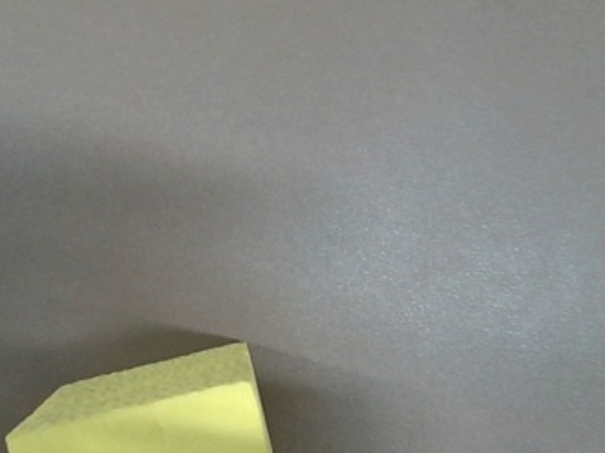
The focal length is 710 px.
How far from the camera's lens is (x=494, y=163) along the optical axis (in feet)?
0.75

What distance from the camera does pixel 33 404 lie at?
21.4 cm

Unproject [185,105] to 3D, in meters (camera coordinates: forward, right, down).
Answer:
(0.220, -0.037, -0.038)

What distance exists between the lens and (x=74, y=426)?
0.16 metres

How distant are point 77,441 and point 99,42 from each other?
4.82 inches

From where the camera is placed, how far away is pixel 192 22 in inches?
8.67

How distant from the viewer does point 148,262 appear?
218mm

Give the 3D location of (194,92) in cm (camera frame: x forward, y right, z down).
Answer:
(22.0, -3.4, -4.2)

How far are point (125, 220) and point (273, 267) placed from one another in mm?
49

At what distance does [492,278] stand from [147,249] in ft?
0.36

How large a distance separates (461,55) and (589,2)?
0.147 feet

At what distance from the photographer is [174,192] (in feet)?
0.72

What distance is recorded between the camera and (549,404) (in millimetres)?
231

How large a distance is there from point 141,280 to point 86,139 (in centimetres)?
4.7

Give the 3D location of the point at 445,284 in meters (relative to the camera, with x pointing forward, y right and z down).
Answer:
(0.228, 0.045, 0.018)

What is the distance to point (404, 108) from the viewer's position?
227 millimetres

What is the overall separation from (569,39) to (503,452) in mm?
133

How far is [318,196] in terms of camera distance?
224mm
